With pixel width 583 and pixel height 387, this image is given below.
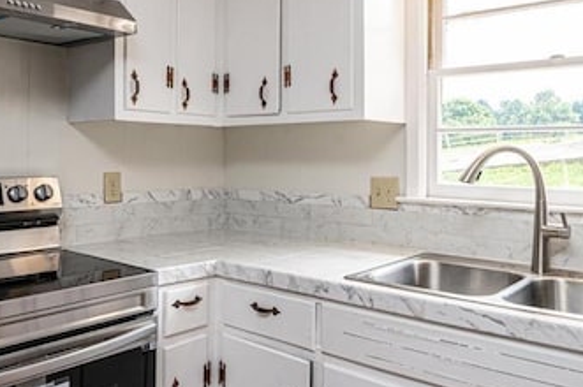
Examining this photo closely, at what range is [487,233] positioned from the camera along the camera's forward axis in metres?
2.02

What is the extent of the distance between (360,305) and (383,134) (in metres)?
0.89

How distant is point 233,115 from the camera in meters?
2.38

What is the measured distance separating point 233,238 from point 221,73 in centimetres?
71

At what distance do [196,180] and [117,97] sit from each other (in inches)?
29.3

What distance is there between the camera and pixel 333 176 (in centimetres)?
242

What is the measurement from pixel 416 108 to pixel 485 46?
0.34 meters

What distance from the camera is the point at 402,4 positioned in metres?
2.18

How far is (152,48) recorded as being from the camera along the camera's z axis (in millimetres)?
2128

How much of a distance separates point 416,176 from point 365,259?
423 millimetres

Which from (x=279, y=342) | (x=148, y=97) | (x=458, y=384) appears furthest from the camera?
(x=148, y=97)

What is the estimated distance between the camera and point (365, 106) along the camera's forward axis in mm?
2018

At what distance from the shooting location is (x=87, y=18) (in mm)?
1740

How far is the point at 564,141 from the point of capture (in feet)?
6.38

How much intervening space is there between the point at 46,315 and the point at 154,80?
986 millimetres

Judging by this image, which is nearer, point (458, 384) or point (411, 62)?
point (458, 384)

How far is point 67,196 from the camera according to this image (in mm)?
2195

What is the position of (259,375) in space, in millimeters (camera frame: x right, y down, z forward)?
(-100, 569, 1851)

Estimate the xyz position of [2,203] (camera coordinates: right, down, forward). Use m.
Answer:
(-0.97, 0.03, 1.93)

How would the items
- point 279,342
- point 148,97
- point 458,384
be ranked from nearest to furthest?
point 458,384, point 279,342, point 148,97

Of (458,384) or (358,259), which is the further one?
(358,259)

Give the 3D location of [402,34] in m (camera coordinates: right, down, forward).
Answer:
(0.43, -0.62, 2.19)

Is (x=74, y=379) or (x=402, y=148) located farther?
(x=402, y=148)
